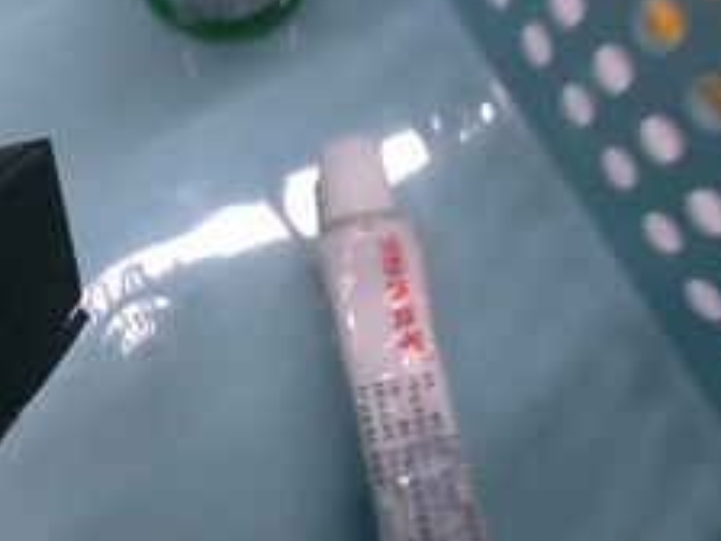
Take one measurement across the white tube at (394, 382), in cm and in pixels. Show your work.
Actual span ≈ 1.6 cm
Edges: (353, 391), (442, 373)
Apparent span = sqrt((442 - 353)^2 + (391 - 373)^2) = 91 px
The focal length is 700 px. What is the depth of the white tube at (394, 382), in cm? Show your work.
Distance from the camera = focal length * actual span / apparent span = 700 * 1.6 / 91 = 12.3 cm
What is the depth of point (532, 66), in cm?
14.6
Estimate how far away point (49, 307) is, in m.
0.081
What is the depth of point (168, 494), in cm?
13.7
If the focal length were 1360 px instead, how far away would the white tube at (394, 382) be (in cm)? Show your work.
Distance from the camera = focal length * actual span / apparent span = 1360 * 1.6 / 91 = 23.9 cm
